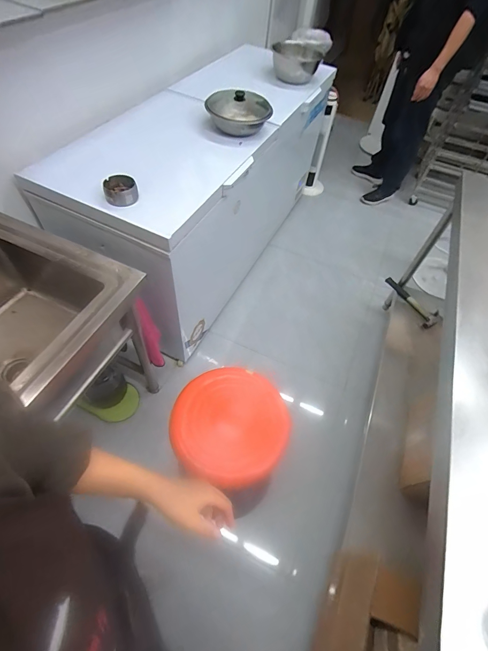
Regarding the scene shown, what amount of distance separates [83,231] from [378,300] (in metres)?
1.696

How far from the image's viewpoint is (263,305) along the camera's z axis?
6.118 ft

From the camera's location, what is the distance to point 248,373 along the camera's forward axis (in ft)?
3.020

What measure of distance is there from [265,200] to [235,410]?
3.504ft

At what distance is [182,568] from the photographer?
1.301 metres

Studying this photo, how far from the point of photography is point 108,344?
0.953m

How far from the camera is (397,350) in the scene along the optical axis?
1.522m

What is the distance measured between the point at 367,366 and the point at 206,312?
90.0cm

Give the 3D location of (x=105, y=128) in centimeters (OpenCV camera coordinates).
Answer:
(-51.4, -72.9, 118.1)

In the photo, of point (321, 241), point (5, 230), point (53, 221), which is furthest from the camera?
point (321, 241)

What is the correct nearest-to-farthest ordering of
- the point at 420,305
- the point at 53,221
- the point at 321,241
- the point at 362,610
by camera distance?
1. the point at 362,610
2. the point at 53,221
3. the point at 420,305
4. the point at 321,241

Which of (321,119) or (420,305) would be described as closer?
(420,305)

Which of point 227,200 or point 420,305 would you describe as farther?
point 420,305

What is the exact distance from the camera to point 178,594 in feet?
4.149

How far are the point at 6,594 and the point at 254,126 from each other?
1.440 metres

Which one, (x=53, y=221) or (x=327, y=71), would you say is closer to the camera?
(x=53, y=221)

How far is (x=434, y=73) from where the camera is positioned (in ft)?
6.105

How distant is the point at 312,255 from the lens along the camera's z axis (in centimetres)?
220.0

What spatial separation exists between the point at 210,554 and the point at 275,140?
182.2 centimetres

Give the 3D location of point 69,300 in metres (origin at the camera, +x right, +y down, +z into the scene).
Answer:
(-0.583, -0.084, 1.065)

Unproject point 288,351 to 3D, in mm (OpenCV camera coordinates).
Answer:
(244, 143, 1736)

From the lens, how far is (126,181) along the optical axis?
0.974 meters

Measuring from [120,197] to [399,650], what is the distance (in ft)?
4.453
